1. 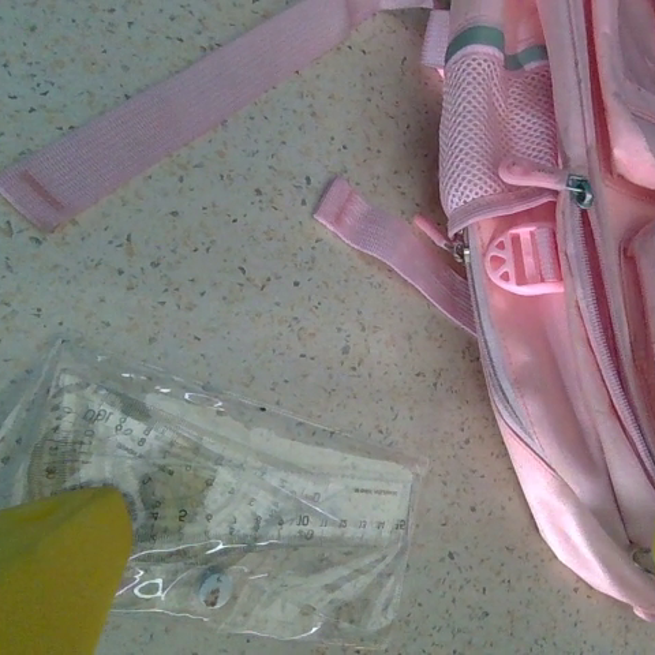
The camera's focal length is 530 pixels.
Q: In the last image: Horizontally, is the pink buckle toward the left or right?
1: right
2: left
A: 1: right
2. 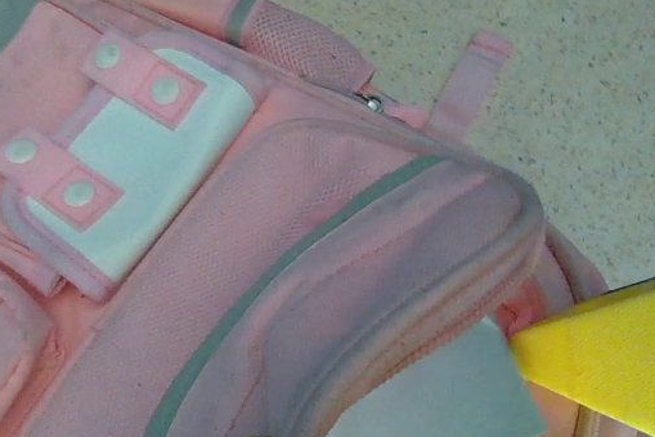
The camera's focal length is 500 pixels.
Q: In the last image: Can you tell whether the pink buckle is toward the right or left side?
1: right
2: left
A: 2: left
